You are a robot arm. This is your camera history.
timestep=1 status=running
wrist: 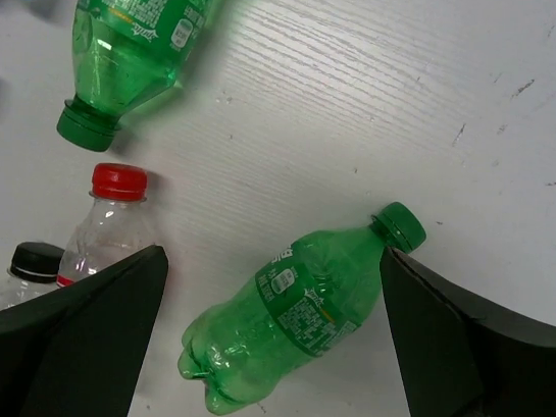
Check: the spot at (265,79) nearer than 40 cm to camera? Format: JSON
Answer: {"answer": true}
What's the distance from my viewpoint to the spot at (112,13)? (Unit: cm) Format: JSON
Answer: {"answer_cm": 19.5}
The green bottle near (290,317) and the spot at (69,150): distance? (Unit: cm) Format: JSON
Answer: {"answer_cm": 18.8}
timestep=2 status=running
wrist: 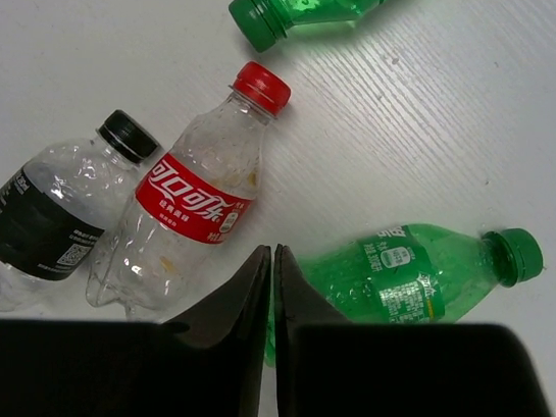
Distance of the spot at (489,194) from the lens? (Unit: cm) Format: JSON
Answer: {"answer_cm": 23.7}
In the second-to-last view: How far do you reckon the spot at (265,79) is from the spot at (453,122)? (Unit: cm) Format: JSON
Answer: {"answer_cm": 11.8}
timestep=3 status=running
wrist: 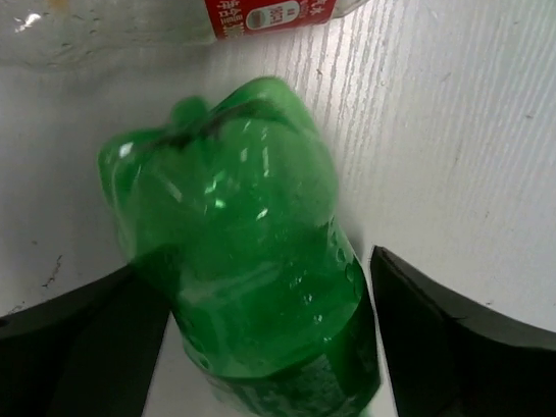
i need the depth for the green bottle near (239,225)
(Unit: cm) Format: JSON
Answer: {"answer_cm": 9.4}
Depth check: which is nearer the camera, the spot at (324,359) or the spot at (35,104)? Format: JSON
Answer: {"answer": "spot at (324,359)"}
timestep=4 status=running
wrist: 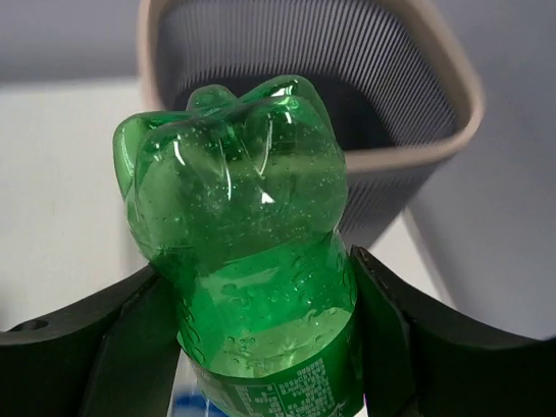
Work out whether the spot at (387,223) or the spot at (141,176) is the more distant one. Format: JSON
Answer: {"answer": "spot at (387,223)"}
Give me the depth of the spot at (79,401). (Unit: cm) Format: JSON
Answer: {"answer_cm": 6.9}
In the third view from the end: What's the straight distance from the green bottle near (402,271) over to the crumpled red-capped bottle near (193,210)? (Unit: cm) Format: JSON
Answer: {"answer_cm": 10.9}
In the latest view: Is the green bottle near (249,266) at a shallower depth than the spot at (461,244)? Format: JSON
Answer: {"answer": true}
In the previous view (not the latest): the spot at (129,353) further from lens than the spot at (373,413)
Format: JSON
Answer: {"answer": false}
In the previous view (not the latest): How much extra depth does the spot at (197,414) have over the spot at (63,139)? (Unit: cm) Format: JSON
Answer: {"answer_cm": 4.2}
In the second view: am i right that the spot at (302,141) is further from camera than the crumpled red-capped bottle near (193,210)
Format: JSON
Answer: {"answer": true}
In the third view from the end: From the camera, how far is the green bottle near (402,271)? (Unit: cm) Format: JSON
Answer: {"answer_cm": 19.6}
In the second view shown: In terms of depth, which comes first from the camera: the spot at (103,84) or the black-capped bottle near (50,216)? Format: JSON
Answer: {"answer": "black-capped bottle near (50,216)"}
